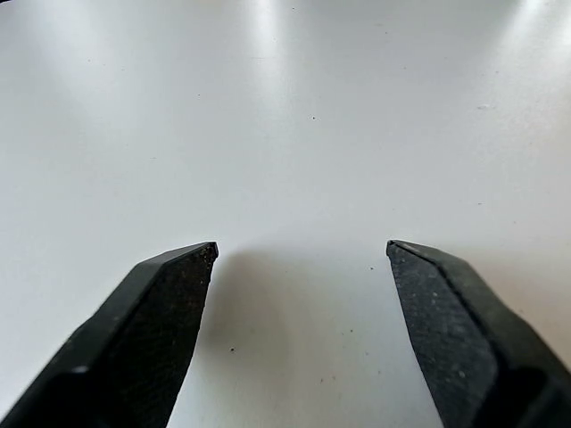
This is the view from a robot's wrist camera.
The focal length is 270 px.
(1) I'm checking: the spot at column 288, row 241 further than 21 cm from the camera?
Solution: no
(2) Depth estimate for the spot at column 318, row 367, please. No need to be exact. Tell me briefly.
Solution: Close to 9 cm.
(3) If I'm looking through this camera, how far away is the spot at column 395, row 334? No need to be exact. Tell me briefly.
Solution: Approximately 9 cm.
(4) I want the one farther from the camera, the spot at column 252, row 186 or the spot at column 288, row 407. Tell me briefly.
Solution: the spot at column 252, row 186
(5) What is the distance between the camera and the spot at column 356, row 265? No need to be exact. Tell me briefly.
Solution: The spot at column 356, row 265 sits about 10 cm away.
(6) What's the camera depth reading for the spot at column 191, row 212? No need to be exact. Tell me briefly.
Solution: Roughly 12 cm.
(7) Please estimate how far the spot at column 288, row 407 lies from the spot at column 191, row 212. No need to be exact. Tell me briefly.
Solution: About 9 cm apart.
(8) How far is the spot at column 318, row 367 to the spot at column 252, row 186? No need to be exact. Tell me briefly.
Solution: Somewhere around 8 cm.
